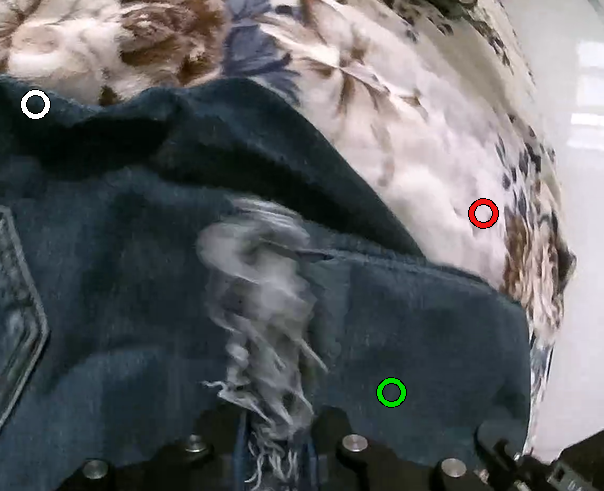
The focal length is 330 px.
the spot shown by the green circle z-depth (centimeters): 15.9
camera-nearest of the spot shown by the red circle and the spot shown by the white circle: spot shown by the white circle
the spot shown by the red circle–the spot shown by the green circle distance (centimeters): 18.3
